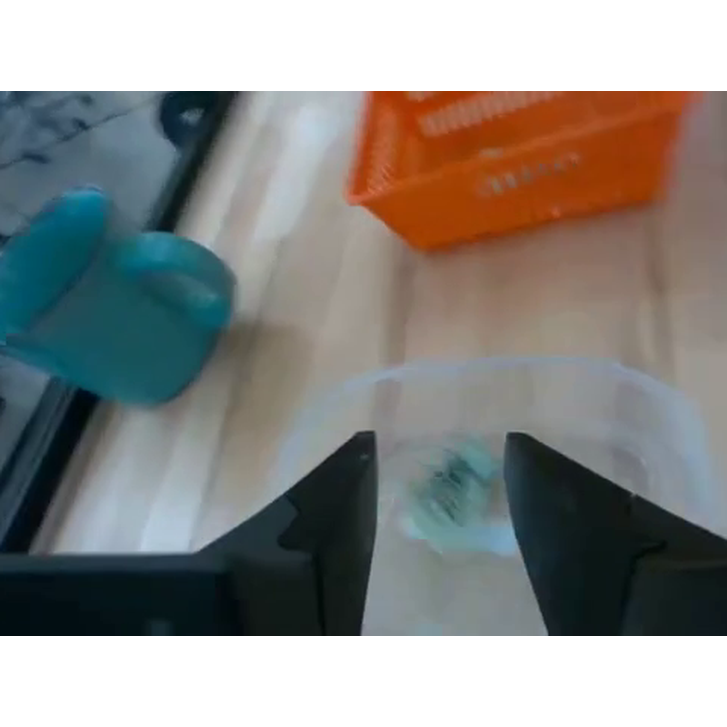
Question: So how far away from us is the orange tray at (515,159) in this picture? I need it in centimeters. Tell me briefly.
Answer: 20.1 centimetres.

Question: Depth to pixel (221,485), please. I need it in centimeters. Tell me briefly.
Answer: I'd say 26.8 centimetres.

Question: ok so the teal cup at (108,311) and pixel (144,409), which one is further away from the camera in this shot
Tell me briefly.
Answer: Pixel (144,409).

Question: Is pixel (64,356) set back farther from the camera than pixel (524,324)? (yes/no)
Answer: yes

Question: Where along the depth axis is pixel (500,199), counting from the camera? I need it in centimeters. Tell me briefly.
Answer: Close to 22.3 centimetres.

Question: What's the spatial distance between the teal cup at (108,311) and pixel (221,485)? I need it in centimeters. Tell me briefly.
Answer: That's roughly 11.0 centimetres.

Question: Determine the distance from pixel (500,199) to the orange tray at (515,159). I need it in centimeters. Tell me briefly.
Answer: Looks like 2.4 centimetres.

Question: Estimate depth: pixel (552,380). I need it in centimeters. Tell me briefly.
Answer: 20.4 centimetres from the camera.

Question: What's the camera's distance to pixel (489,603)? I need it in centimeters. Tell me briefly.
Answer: The depth is 17.4 centimetres.

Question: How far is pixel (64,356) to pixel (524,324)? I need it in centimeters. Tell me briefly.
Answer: Around 24.0 centimetres, point to point.

